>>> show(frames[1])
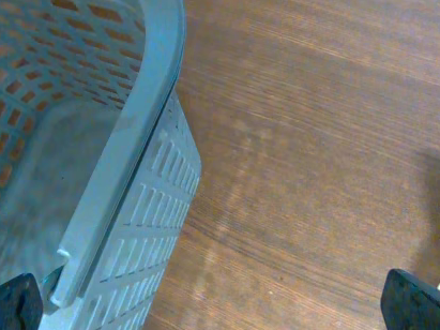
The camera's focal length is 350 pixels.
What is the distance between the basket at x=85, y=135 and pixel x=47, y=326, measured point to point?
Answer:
13.0 inches
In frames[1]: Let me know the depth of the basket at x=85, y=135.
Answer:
17.2 inches
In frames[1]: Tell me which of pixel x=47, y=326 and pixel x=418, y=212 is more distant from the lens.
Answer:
Pixel x=418, y=212
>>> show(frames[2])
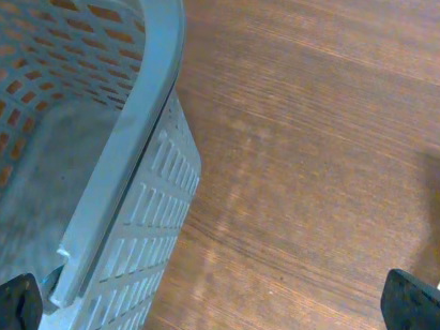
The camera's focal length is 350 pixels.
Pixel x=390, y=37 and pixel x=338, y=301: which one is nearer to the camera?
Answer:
Pixel x=338, y=301
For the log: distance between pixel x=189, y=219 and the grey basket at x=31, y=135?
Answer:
9.0 inches
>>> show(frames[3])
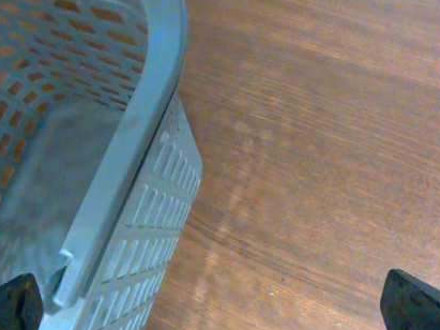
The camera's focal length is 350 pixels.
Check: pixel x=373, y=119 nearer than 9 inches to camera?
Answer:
No
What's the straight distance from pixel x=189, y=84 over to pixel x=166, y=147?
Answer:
9.8 inches
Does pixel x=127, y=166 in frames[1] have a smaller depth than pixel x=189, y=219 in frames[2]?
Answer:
Yes
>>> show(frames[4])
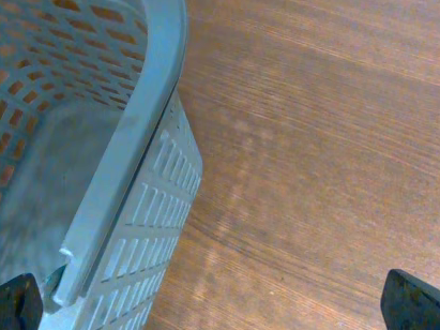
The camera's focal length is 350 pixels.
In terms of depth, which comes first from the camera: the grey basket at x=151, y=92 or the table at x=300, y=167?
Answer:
The grey basket
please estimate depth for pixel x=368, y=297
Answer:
14.6 inches
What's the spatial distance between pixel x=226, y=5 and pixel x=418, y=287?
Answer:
18.9 inches
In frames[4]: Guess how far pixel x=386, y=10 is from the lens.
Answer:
17.5 inches
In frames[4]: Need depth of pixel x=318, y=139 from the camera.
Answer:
16.6 inches
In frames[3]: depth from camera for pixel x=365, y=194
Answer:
15.6 inches
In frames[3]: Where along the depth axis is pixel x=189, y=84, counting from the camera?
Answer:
18.5 inches
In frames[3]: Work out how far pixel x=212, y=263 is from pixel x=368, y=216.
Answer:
7.3 inches
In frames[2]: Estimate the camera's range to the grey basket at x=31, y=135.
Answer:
17.2 inches
